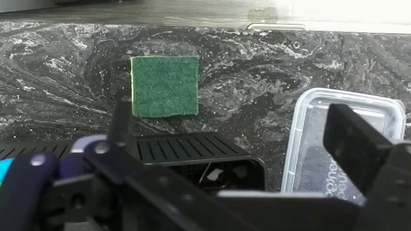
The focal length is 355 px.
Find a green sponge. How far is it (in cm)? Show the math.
Location: (165, 86)
Edge pixels: (130, 87), (197, 87)
Apparent size = 197 - 130 = 67 px
Physical size ≈ 8.2 cm
Distance from the camera = focal length * physical size / apparent size = 355 * 8.2 / 67 = 43.4 cm
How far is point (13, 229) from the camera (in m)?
0.080
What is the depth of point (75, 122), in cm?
43.1
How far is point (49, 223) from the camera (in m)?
0.106
